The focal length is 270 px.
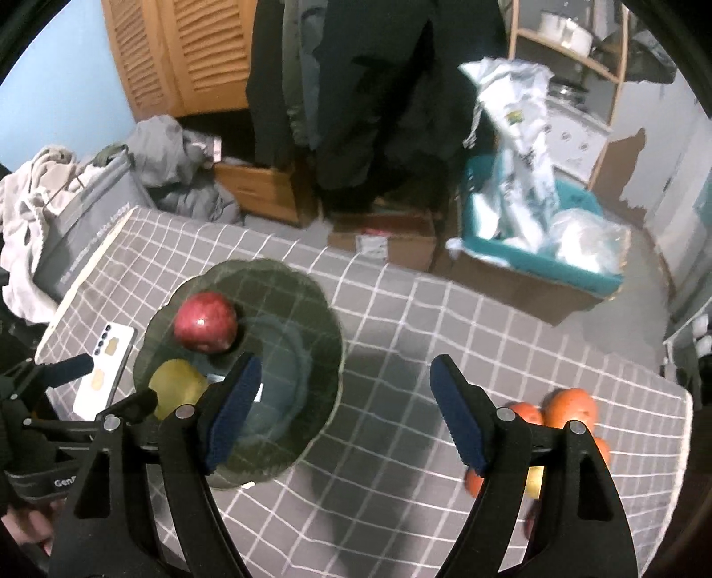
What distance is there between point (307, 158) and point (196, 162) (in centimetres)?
39.0

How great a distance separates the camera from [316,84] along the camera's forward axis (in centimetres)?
37.8

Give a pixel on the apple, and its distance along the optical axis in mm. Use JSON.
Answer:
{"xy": [205, 323], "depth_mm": 251}

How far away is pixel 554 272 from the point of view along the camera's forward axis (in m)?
0.363

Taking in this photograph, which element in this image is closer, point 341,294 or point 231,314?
point 231,314

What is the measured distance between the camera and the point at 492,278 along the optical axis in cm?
43.4

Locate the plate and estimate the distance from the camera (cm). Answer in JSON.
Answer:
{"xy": [312, 320], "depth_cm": 28.9}

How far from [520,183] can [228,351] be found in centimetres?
51.2

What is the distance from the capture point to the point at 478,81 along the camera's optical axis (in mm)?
273

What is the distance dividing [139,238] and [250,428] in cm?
39.4

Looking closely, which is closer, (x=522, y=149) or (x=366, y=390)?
(x=366, y=390)

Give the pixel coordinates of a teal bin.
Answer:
(534, 249)

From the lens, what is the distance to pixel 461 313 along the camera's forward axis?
27.8 centimetres

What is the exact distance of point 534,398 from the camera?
231 millimetres

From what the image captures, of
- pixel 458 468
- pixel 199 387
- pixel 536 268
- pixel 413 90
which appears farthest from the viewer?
pixel 413 90

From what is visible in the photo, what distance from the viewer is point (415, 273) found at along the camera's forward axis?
0.312 meters

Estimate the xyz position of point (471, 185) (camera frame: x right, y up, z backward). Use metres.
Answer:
(0.228, 0.184, -0.435)

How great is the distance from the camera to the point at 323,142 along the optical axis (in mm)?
441

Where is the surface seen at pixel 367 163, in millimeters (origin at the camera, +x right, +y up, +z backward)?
(45, 239, -491)

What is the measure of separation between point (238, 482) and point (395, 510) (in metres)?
0.150
